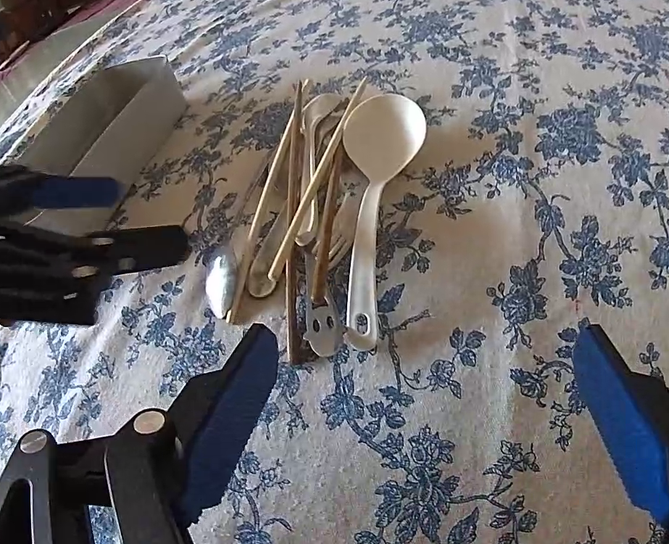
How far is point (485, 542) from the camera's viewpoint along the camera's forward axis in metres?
0.150

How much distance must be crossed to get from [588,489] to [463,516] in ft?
0.175

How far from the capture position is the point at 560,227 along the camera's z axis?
0.733ft

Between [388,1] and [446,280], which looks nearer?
[446,280]

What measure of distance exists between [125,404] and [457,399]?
0.591 ft

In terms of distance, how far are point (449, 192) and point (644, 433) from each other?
0.207m

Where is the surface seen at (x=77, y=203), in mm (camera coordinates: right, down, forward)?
(-156, -35, 234)

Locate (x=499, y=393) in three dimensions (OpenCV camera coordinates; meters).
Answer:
(0.071, 0.056, 0.184)

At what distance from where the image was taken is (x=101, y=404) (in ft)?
0.758

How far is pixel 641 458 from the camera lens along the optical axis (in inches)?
2.66

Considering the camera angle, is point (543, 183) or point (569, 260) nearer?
point (569, 260)

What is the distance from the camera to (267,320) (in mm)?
238

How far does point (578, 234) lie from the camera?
218 millimetres

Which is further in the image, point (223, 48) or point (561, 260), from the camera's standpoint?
point (223, 48)

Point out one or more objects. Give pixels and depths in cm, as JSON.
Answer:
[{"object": "white ladle", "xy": [382, 145], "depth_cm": 27.8}, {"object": "grey metal box", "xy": [121, 134], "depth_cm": 31.8}, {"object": "metal spoon", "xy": [222, 283], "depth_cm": 25.6}, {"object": "blue floral cloth", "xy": [610, 199], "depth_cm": 22.5}]

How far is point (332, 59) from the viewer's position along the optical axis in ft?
1.266

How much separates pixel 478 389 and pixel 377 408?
0.152ft

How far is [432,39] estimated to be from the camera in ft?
1.223
